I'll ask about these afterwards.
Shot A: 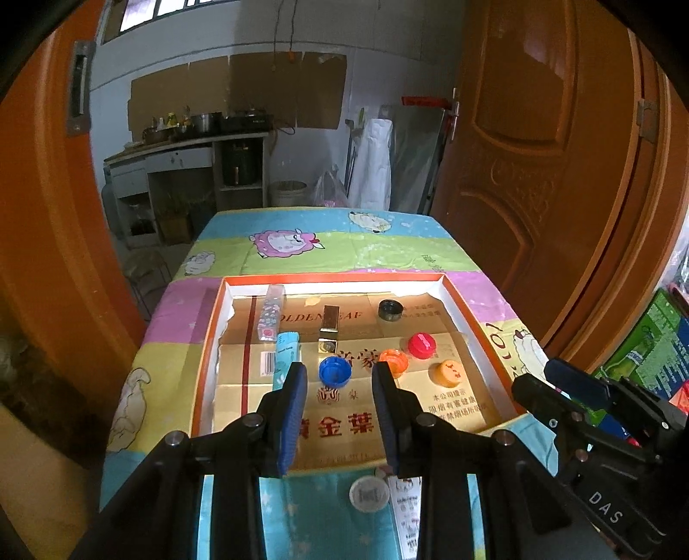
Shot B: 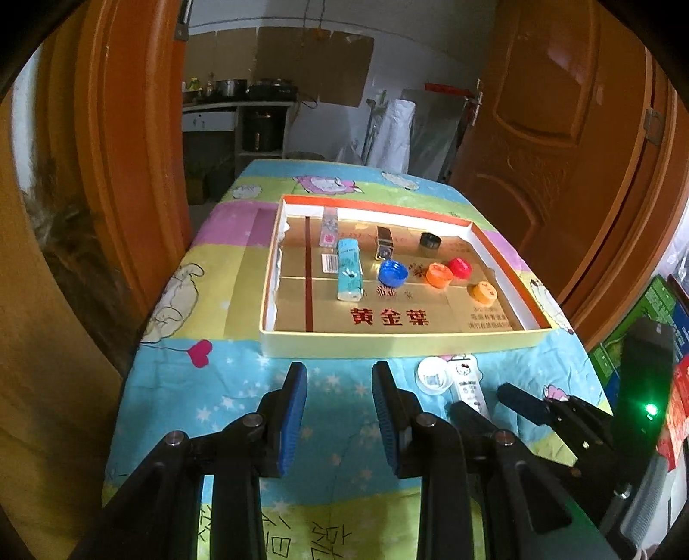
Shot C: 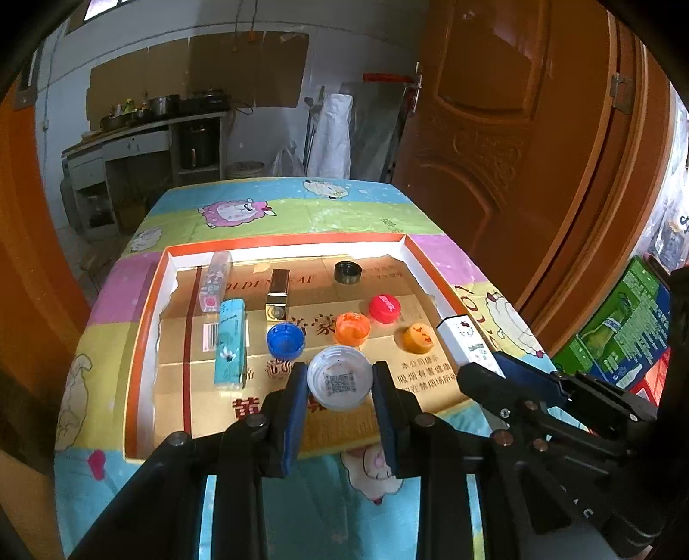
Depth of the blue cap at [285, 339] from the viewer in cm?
20.9
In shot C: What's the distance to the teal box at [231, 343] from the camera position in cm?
19.5
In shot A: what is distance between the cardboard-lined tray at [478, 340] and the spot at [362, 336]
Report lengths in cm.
14.0
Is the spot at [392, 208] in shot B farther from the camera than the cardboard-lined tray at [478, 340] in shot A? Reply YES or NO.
YES
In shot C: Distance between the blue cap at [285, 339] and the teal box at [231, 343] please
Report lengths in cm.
4.4
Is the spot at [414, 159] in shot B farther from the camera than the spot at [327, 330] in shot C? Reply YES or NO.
YES
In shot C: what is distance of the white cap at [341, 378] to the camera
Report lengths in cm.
12.0
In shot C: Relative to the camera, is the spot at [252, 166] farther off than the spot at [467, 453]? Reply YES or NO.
YES
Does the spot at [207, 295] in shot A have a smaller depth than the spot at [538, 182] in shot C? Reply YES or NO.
YES
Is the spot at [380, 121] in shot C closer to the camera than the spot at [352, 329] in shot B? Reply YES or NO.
NO
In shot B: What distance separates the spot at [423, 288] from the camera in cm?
27.8
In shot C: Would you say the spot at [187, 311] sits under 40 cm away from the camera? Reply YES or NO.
YES
